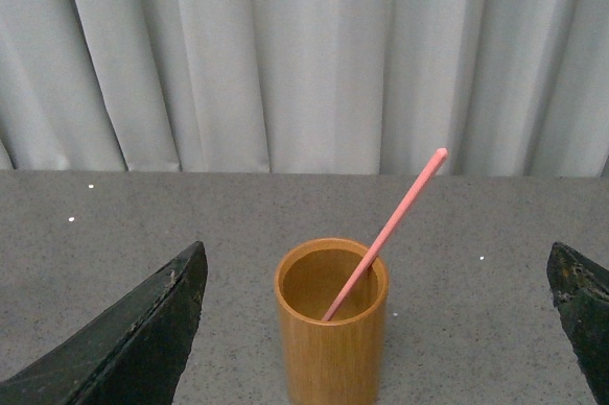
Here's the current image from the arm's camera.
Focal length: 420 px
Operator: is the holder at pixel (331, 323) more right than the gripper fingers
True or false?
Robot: False.
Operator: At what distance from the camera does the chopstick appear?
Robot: About 28.8 cm.
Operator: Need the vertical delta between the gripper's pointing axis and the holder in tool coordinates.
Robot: 15.0 cm down.
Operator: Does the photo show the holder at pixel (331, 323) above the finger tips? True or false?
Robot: False.
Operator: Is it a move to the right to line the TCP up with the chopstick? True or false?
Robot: True.
